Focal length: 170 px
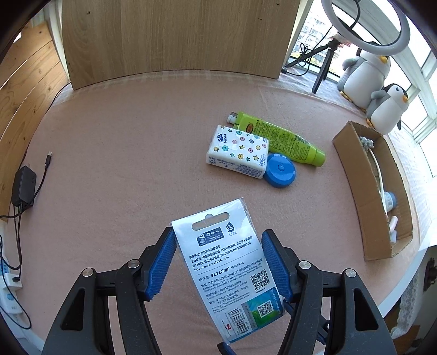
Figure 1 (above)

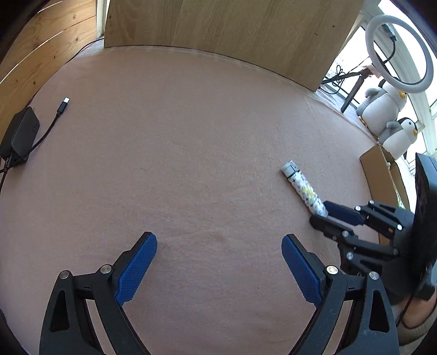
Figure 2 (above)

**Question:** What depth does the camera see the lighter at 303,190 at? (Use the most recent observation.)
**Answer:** 166 mm

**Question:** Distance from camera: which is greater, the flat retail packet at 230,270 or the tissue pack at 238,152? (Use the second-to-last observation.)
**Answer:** The tissue pack

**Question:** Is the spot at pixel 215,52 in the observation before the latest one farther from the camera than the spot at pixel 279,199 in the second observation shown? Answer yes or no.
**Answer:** Yes

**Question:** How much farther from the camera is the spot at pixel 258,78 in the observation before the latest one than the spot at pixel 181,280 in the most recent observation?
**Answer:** 231 mm

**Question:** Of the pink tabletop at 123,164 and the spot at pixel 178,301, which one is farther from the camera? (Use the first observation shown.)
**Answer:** The pink tabletop at 123,164

